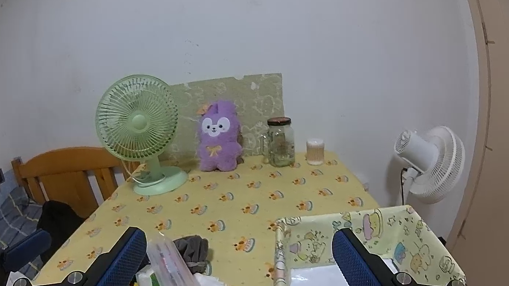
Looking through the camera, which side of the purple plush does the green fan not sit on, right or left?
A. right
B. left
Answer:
A.
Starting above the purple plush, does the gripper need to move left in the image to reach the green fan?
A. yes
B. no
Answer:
A.
